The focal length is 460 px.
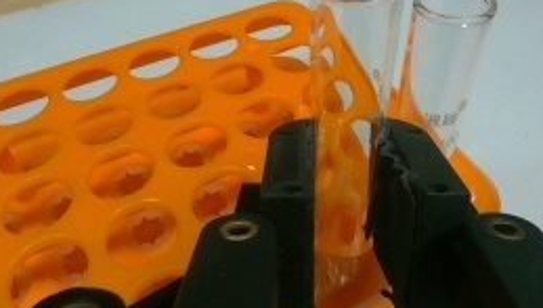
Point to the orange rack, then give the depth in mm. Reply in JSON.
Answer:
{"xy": [68, 198], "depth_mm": 128}

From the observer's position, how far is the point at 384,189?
8.3cm

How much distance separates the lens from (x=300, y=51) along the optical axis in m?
0.166

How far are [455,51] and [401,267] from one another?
1.63 inches

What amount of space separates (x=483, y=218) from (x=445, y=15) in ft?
0.122

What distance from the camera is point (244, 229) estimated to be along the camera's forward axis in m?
0.074

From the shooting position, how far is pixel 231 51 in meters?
0.179

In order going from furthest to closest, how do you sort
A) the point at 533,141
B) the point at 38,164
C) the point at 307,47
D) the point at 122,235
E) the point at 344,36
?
the point at 533,141, the point at 307,47, the point at 38,164, the point at 122,235, the point at 344,36

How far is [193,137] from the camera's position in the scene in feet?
0.458

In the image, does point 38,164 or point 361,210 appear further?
point 38,164

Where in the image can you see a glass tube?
[351,82]

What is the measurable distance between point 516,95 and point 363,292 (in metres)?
0.157

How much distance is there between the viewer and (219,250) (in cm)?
6.8

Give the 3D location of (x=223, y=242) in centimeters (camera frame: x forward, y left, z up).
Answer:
(7.0, 0.7, -1.3)

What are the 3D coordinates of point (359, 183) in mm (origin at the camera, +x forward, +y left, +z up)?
(82, -16, -5)

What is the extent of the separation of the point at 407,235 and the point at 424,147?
0.057 feet

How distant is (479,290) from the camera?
0.063 meters

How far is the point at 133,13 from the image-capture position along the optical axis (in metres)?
0.277

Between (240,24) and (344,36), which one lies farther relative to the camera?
(240,24)
